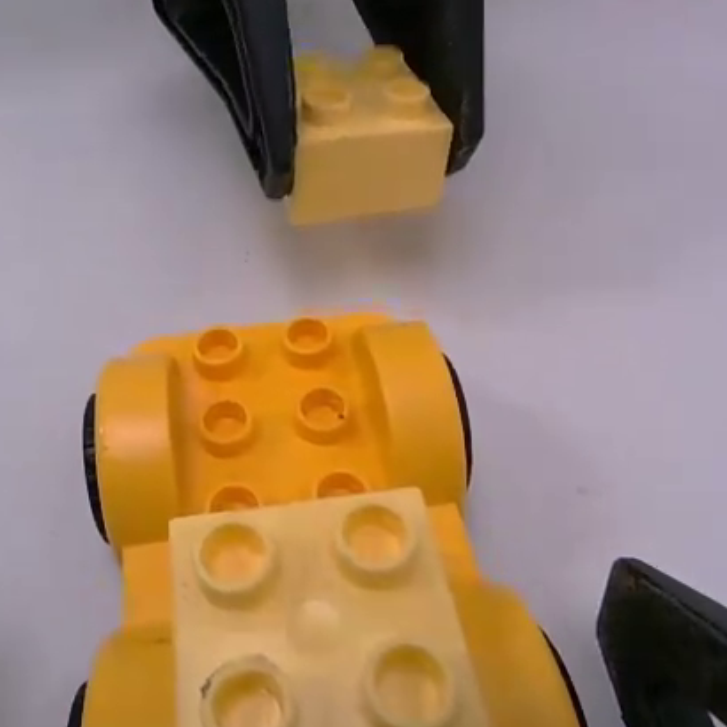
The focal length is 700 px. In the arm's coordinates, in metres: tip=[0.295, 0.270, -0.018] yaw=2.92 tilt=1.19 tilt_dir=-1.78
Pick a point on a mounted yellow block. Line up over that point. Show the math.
Mounted yellow block: at (311, 617)
Where the gripper would land: (266, 603)
Offset right in the picture ≈ 0.006 m
Offset up in the picture ≈ -0.009 m
Picture right, in the arm's axes = (cos(yaw), sin(yaw)) = (cos(2.92), sin(2.92)) = (-0.976, 0.220)
Picture up, in the arm's axes = (-sin(yaw), cos(yaw)) = (-0.220, -0.976)
Move = offset right · picture right + offset up · picture up = 0.006 · (-0.976, 0.220) + (-0.009) · (-0.220, -0.976) = (-0.004, 0.010) m
Goal = tip + move = (0.295, 0.270) + (-0.004, 0.010) = (0.291, 0.280) m
Distance to move = √((-0.004)² + 0.010²) = 0.011 m
Lined up before the move (within 0.02 m)? 0.011 < 0.02, so yes
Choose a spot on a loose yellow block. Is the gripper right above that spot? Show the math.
Loose yellow block: at (367, 172)
Where the gripper would land: (266, 603)
Offset right in the picture ≈ 0.022 m
Offset up in the picture ≈ 0.080 m
Picture right, in the arm's axes = (cos(yaw), sin(yaw)) = (cos(2.92), sin(2.92)) = (-0.976, 0.220)
Picture up, in the arm's axes = (-sin(yaw), cos(yaw)) = (-0.220, -0.976)
Move = offset right · picture right + offset up · picture up = 0.022 · (-0.976, 0.220) + 0.080 · (-0.220, -0.976) = (-0.039, -0.073) m
Goal = tip + move = (0.295, 0.270) + (-0.039, -0.073) = (0.256, 0.197) m
Distance to move = √((-0.039)² + (-0.073)²) = 0.083 m
Lined up (within 0.02 m)? 0.083 ≥ 0.02, so no
